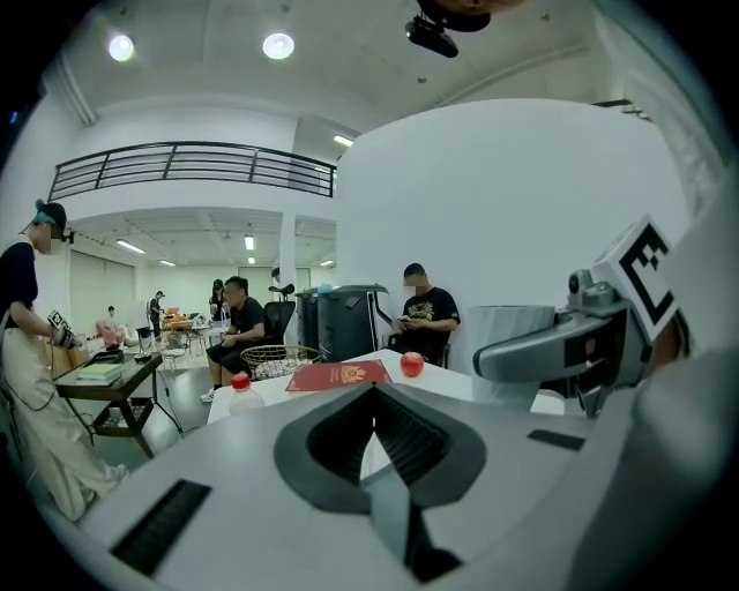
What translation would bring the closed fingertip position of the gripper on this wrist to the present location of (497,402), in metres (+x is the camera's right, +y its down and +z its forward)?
(0.096, 0.034, 0.000)

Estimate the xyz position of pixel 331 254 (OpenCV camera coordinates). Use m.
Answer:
(-1.206, -1.318, 5.388)

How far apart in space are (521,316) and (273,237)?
4.747m

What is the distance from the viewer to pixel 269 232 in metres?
3.566

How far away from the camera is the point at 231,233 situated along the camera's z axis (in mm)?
3232

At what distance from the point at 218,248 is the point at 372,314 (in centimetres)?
517.0

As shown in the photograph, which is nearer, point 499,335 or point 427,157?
point 499,335

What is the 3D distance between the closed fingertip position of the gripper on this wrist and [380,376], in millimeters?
394

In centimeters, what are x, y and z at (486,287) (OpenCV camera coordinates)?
(86.3, -5.8, 115.0)

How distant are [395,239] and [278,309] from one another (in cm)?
150.6

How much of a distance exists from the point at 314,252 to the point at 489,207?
5.084 meters

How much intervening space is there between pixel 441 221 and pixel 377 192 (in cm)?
109.9

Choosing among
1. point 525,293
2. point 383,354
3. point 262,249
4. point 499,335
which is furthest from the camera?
point 262,249

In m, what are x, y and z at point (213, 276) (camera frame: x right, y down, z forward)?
(-5.402, -0.671, 4.801)

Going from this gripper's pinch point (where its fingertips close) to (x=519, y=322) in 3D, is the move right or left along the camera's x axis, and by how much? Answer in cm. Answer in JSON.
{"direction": "right", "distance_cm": 9.9}

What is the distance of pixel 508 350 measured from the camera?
0.091 meters

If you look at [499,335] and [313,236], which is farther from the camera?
[313,236]

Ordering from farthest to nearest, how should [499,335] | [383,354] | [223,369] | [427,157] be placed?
[427,157], [223,369], [383,354], [499,335]

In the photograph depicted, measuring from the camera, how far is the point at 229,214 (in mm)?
2375

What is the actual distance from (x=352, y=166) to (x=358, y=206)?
846 mm

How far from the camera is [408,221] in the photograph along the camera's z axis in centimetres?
171.1

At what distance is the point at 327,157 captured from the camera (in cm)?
413.8

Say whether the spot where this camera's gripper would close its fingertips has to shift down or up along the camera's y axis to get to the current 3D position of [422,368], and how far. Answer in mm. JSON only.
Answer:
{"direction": "down", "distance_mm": 188}

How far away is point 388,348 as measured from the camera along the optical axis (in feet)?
4.516

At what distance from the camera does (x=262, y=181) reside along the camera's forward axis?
2425 millimetres

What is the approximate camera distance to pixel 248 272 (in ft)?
18.096

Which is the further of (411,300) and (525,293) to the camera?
(411,300)
